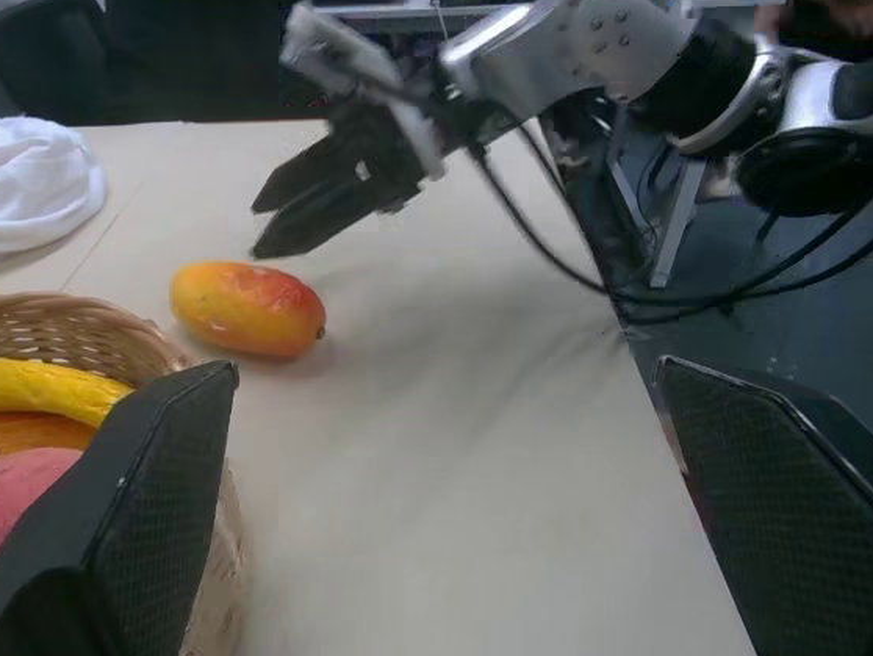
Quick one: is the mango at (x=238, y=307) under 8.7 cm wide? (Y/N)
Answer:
Y
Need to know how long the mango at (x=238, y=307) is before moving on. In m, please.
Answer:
~0.098 m
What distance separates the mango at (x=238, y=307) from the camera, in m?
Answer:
~0.358 m
